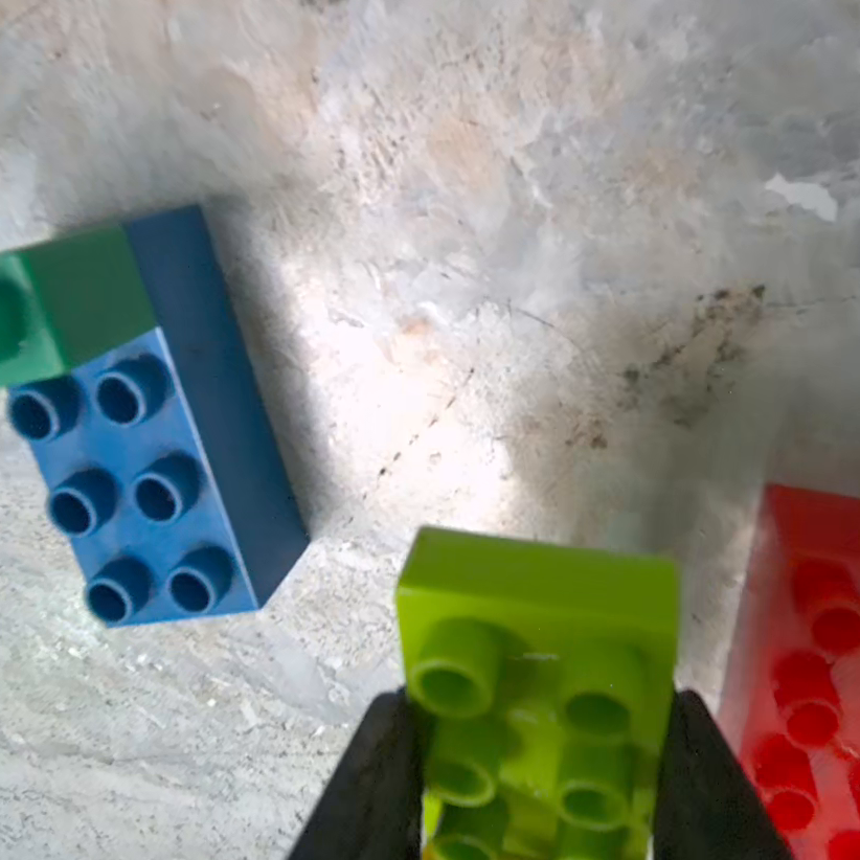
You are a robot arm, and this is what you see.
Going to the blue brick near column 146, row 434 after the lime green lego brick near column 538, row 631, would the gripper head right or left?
left
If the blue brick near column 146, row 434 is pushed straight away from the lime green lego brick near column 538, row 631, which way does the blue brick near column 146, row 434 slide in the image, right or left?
left
